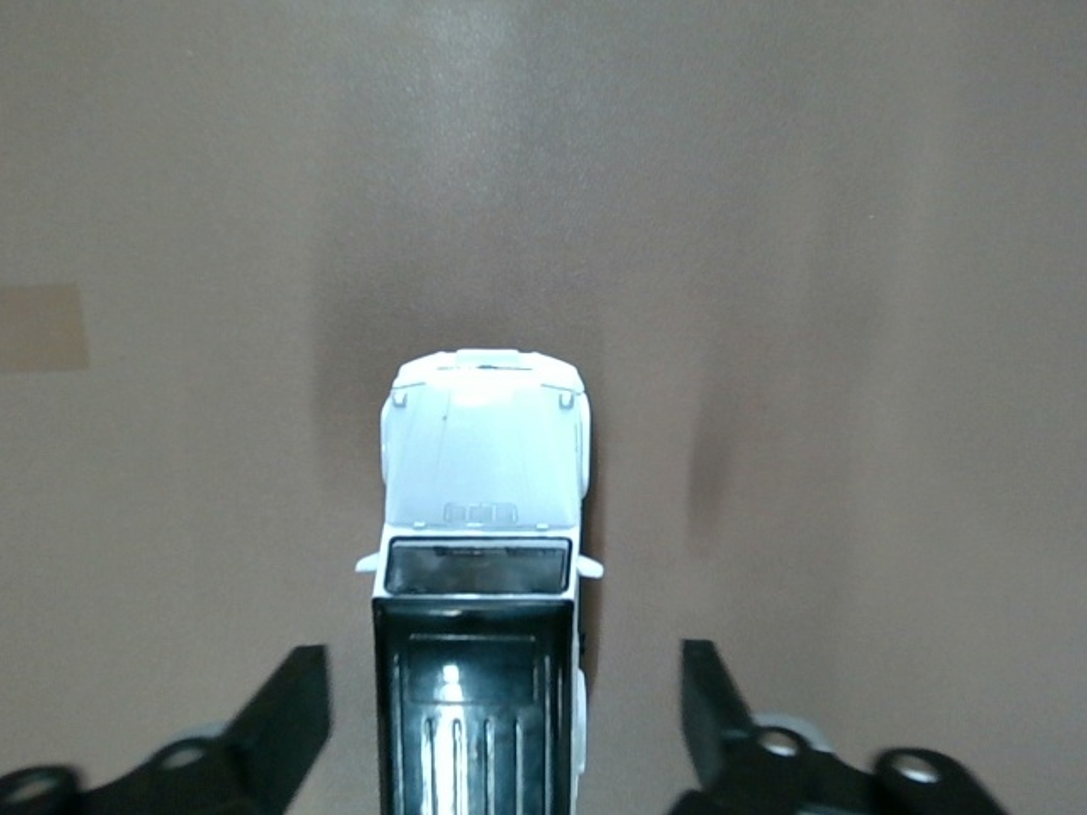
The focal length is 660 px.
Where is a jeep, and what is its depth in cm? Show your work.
Position in the image: (479, 579)
Edge pixels: (374, 582), (578, 582)
Size in the image = 578 - 374 = 204 px
Real size: about 4.4 cm
Distance = focal length * real size / size in the image = 660 * 4.4 / 204 = 14.2 cm
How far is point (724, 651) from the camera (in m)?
0.190
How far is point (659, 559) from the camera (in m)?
0.186
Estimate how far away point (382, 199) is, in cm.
17.3
